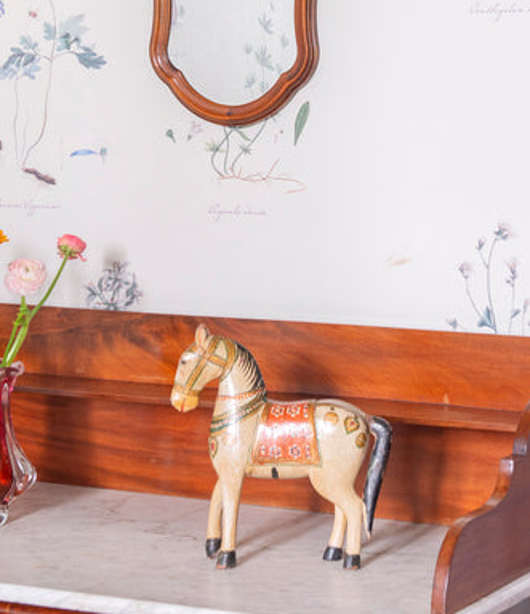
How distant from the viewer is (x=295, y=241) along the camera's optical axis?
217 centimetres

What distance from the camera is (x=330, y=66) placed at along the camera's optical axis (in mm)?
2119

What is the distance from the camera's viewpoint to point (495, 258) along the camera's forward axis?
2.04 metres

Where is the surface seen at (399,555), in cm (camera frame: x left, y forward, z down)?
(-17, 187, 31)

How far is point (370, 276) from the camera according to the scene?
2.12m

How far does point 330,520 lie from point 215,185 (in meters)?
0.53

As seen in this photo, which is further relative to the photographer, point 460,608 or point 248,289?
point 248,289

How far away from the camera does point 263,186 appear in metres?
2.18

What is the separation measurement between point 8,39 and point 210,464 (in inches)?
29.8

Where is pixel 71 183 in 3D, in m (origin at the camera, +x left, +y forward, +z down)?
(0.31, 2.32, -0.20)

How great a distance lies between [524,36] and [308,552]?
75 cm

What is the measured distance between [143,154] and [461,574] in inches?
36.0

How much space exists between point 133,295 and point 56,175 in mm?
232

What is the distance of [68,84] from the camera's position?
2.31m

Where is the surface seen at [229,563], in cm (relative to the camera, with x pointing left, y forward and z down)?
(4, 181, 31)

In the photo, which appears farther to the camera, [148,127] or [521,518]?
[148,127]

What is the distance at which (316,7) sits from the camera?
2.12 meters

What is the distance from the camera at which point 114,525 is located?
203cm

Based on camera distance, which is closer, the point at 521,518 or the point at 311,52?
the point at 521,518

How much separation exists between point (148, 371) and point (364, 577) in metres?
0.59

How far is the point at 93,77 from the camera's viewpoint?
2287mm
